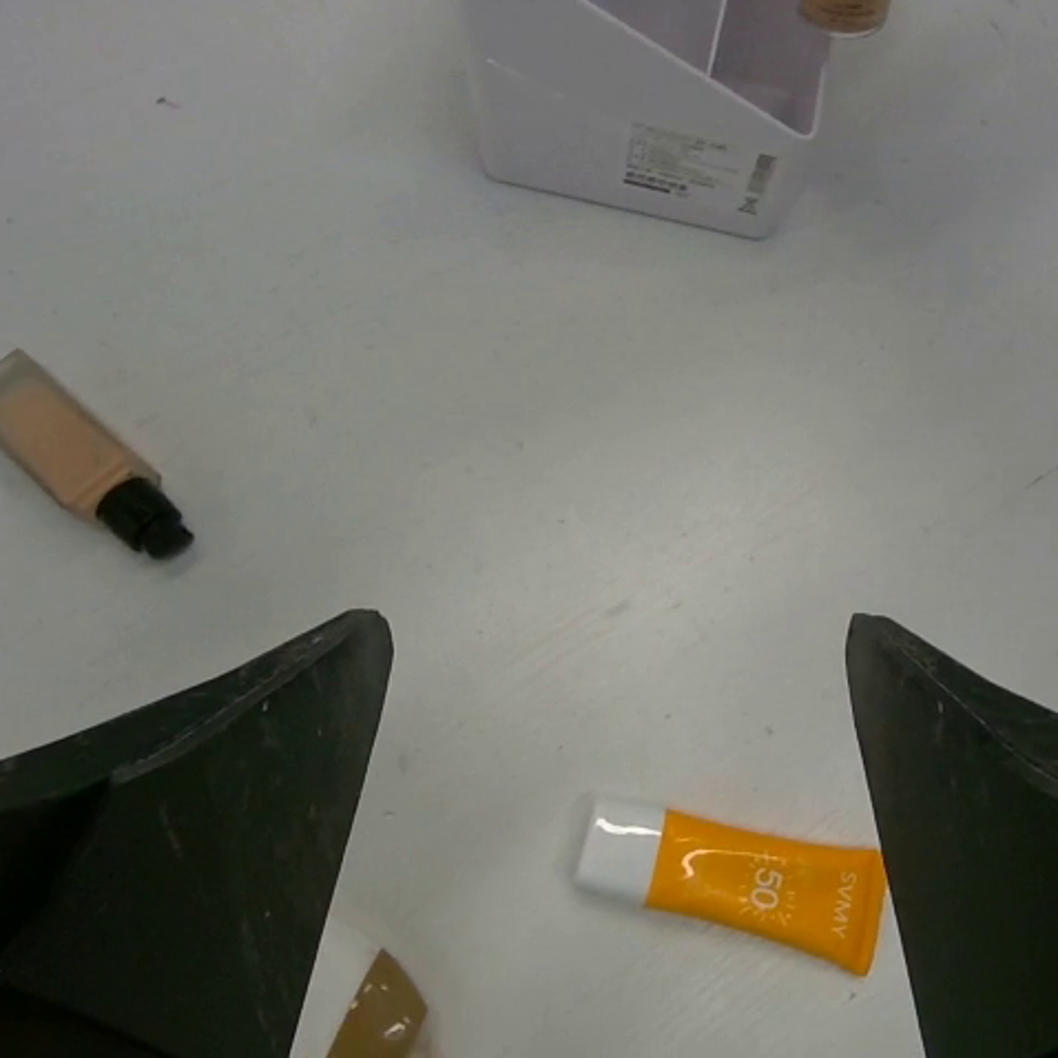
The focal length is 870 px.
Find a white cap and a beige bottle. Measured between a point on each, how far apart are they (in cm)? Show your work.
White cap: pixel (625, 831), depth ~ 31.8 cm
Beige bottle: pixel (21, 406), depth ~ 32.9 cm
Difference across the image ~ 28.0 cm
Depth difference = 32.9 - 31.8 = 1.1 cm
Total distance = sqrt(difference across the image**2 + depth difference**2) = sqrt(28.0**2 + 1.1**2) = 28.0 cm
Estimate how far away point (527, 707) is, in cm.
34.4
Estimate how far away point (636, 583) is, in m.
0.363
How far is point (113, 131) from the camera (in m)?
0.400
